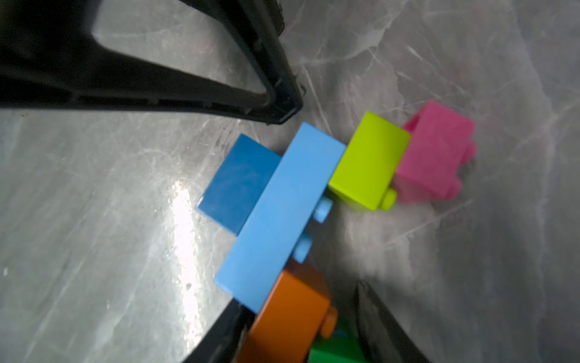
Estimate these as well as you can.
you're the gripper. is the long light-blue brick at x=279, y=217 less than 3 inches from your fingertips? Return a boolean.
True
